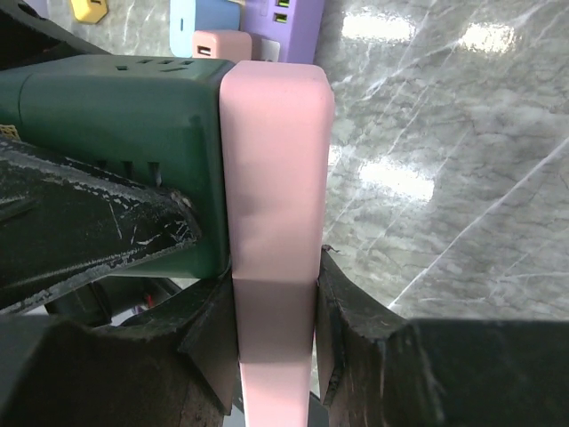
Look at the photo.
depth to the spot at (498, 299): 22.6 centimeters.
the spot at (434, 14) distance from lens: 20.6 centimeters.
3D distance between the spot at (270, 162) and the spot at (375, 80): 18.1 centimeters.
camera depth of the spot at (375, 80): 24.0 centimeters.
